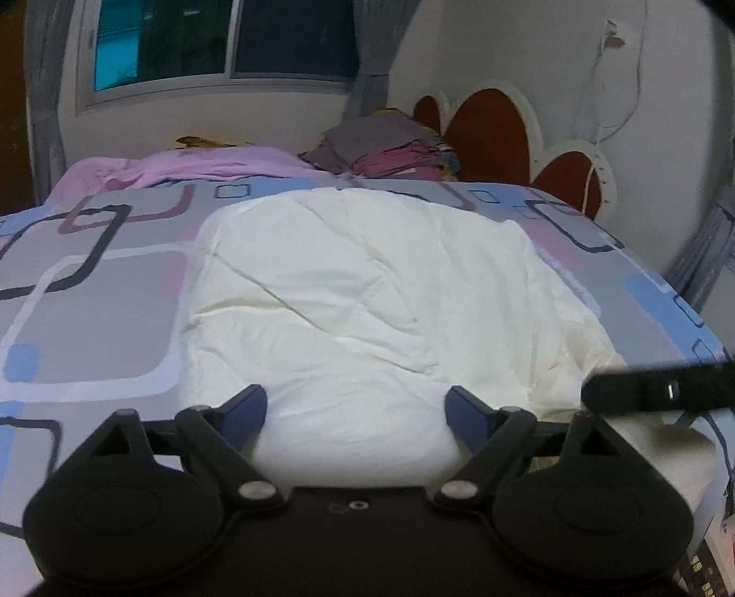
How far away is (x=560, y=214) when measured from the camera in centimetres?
77.5

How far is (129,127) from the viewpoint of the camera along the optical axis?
4.292ft

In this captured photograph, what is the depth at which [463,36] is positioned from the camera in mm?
1411

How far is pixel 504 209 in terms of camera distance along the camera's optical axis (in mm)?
703

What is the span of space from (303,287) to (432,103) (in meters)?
1.98

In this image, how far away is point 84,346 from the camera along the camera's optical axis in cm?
24.3

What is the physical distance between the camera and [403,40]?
156.3 cm

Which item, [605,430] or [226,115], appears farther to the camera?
[226,115]

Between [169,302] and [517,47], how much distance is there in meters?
1.76

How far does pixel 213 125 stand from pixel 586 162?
5.820ft

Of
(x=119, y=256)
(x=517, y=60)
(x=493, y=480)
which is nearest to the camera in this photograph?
(x=493, y=480)

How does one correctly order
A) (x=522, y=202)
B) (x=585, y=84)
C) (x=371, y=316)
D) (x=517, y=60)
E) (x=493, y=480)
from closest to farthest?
(x=493, y=480), (x=371, y=316), (x=522, y=202), (x=585, y=84), (x=517, y=60)

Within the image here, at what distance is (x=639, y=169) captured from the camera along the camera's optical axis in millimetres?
802

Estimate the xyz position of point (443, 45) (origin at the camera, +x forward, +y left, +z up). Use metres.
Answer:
(1.582, -0.503, 1.646)

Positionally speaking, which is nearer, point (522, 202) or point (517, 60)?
point (522, 202)

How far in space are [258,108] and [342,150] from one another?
59.0cm

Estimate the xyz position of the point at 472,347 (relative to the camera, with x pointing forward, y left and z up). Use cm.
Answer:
(14.3, -4.8, -1.5)

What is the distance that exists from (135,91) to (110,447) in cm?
202.8

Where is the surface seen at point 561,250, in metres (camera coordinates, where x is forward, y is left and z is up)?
(0.593, -0.401, 0.126)

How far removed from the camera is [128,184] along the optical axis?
60.1cm

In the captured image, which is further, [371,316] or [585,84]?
[585,84]

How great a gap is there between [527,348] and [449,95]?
6.478 feet

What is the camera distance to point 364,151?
4.665ft
